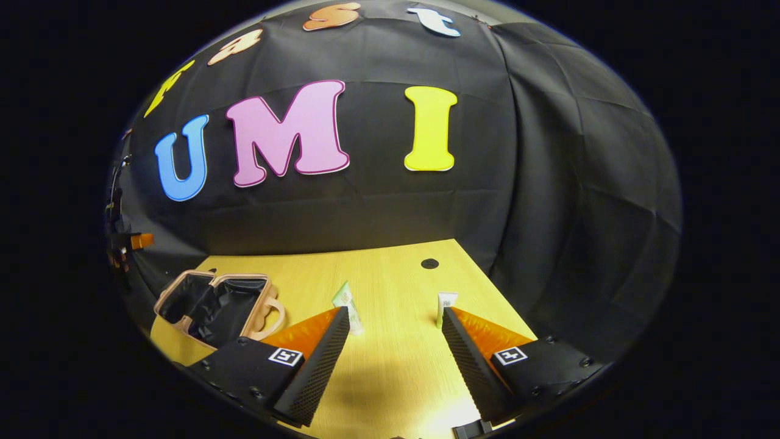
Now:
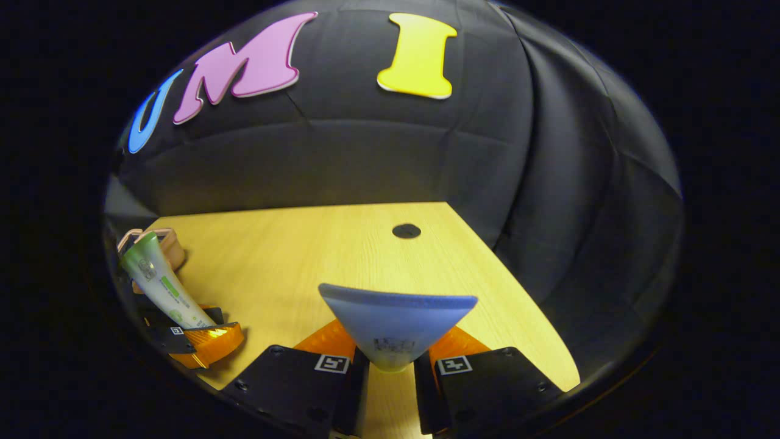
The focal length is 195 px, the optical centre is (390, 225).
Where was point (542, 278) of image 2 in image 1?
[530, 286]
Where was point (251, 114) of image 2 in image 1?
[314, 186]
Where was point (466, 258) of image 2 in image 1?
[468, 278]
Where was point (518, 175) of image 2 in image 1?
[506, 211]
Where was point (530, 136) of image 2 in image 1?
[514, 180]
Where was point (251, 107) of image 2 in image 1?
[313, 182]
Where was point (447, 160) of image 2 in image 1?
[453, 211]
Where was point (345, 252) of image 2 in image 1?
[397, 281]
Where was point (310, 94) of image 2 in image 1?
[358, 174]
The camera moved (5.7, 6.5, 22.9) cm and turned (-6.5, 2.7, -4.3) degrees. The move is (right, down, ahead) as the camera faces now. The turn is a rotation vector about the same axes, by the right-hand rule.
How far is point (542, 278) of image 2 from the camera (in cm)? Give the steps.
Match in image 1: (530, 286)
Lens distortion: too large to triangulate
Depth ≈ 46.5 cm
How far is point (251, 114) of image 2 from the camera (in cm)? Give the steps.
Match in image 1: (314, 186)
Lens distortion: too large to triangulate
Depth ≈ 26.0 cm
